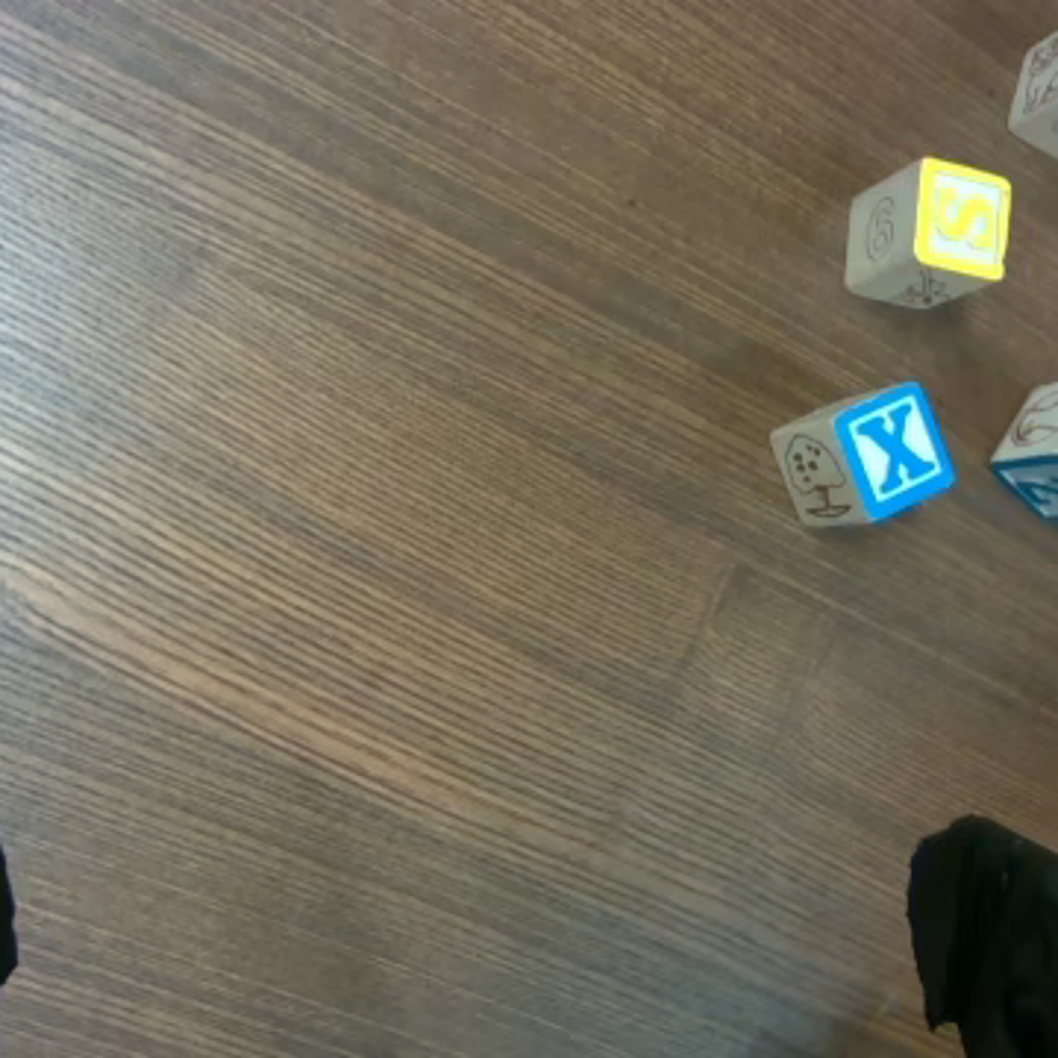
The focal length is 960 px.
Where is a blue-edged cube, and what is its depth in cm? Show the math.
Location: (865, 459)
Edge pixels: (787, 488), (939, 431)
Span in the image = √((939 − 787)² + (488 − 431)²) = 162 px
True span ≈ 4.2 cm
Depth = focal length × true span / span in the image = 960 × 4.2 / 162 = 24.9 cm
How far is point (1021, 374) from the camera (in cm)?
29.9
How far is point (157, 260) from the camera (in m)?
0.235
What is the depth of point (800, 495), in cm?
27.1
